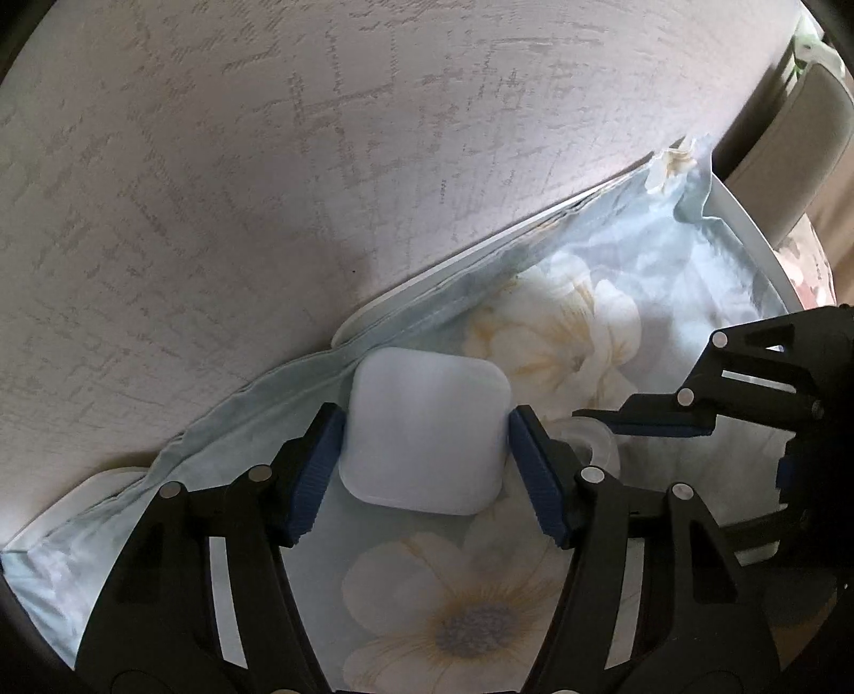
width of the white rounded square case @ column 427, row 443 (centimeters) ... 5.5
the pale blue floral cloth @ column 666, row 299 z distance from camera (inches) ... 6.4
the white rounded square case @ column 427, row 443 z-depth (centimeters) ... 10.4
